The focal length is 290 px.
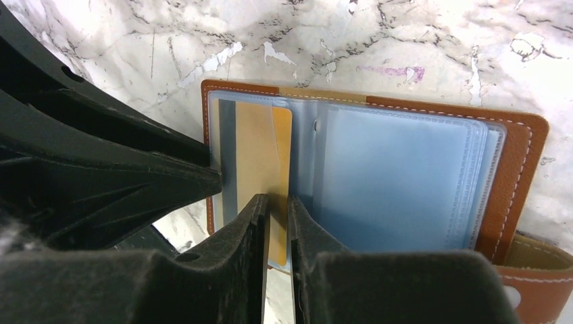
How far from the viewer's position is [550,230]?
9.9 centimetres

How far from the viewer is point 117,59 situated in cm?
21.9

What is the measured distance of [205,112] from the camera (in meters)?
0.172

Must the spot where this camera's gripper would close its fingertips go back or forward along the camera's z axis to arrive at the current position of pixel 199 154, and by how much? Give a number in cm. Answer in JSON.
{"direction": "forward", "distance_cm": 2.0}

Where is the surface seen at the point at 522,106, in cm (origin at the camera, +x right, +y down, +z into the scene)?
(7.7, -1.9, 9.5)

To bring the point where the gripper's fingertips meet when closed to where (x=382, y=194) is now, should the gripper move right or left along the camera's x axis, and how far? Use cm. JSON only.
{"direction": "right", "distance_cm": 4.4}

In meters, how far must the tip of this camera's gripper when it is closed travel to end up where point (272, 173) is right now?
0.014

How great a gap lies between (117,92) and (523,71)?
0.830ft

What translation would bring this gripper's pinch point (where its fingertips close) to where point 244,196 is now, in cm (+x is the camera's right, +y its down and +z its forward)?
(-2.0, 0.0, 1.8)

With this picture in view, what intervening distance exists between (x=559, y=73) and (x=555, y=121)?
0.049 feet

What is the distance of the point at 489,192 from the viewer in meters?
0.102

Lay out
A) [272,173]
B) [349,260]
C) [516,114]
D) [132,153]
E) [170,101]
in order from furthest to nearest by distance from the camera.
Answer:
[170,101], [272,173], [132,153], [516,114], [349,260]

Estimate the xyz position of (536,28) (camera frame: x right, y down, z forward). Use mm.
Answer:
(76, -41, 89)

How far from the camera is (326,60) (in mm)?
129

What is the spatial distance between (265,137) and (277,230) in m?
0.051

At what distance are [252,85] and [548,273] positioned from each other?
0.452 ft

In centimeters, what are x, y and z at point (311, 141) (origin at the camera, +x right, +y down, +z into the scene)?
(1.1, -1.0, 13.5)

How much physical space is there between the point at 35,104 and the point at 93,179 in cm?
3.8

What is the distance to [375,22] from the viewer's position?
0.114 meters

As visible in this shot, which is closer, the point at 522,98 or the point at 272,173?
the point at 522,98

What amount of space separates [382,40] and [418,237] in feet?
0.261

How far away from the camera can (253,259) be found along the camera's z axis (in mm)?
91

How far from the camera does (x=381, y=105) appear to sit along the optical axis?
0.118 metres

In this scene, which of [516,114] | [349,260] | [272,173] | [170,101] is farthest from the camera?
[170,101]

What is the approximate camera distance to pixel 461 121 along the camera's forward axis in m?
0.102

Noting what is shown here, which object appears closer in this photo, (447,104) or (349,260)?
(349,260)

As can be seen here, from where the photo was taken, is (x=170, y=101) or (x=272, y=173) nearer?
(x=272, y=173)
